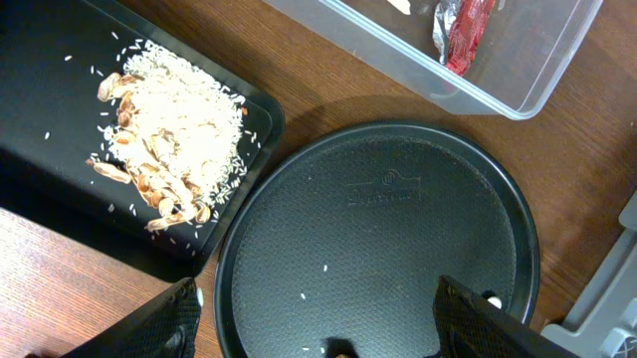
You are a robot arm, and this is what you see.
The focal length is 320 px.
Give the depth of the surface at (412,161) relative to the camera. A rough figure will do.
35 centimetres
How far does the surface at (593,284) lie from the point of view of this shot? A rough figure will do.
40 centimetres
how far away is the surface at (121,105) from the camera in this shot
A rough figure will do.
29 centimetres
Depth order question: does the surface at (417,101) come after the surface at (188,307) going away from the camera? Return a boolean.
true
